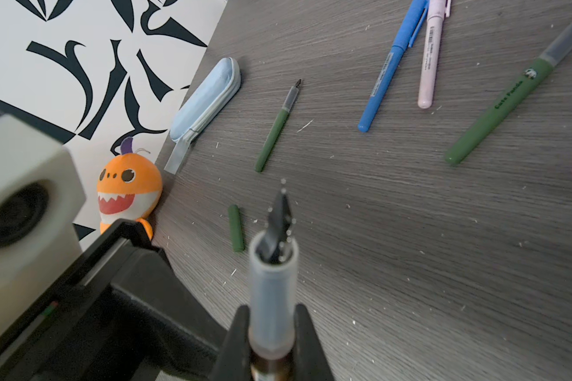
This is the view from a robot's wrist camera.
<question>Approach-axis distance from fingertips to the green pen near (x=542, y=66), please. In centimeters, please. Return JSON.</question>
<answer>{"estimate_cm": 12.5}</answer>
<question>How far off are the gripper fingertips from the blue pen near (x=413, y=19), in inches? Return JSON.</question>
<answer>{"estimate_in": 10.9}</answer>
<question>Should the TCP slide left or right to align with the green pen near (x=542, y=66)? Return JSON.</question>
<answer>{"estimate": "right"}</answer>
